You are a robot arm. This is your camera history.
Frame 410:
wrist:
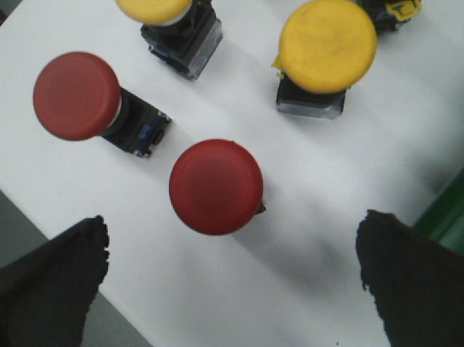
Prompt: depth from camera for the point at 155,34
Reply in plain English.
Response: 184 mm.

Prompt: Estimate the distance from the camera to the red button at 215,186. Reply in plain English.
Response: Depth: 139 mm.

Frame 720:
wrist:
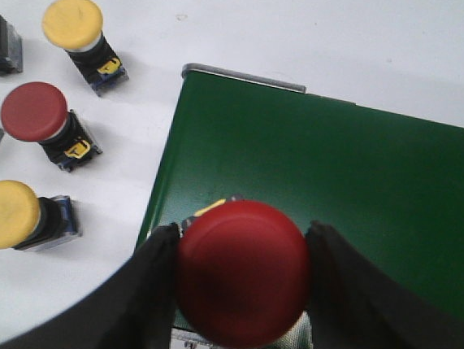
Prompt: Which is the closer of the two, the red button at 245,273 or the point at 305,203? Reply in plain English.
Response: It's the red button at 245,273.

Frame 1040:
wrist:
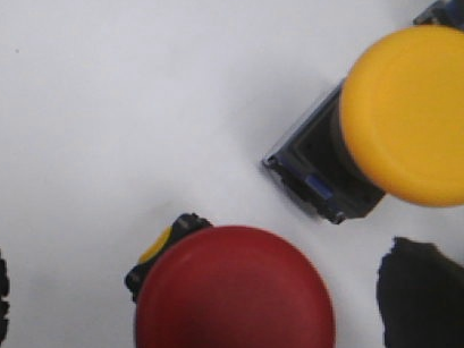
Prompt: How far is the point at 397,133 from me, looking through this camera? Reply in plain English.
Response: 114 mm, roughly.

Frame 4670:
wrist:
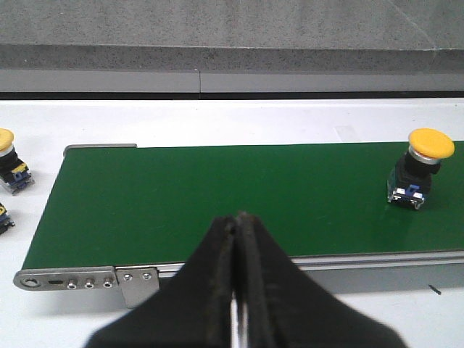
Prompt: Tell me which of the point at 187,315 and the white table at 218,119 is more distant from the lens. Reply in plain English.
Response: The white table at 218,119 is more distant.

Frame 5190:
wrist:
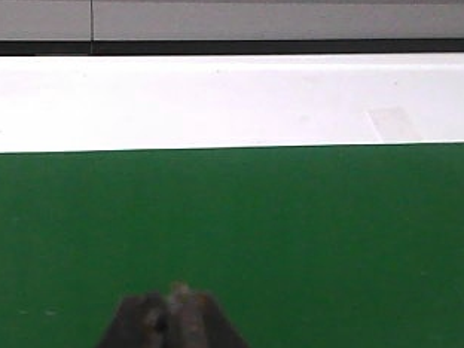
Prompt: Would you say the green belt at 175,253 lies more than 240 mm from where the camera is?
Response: Yes

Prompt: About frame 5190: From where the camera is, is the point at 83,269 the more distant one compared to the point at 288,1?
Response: No

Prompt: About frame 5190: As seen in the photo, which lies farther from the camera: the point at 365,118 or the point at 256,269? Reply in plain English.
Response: The point at 365,118 sits farther back.

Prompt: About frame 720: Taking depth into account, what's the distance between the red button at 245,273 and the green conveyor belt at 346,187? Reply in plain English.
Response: Approximately 148 mm.

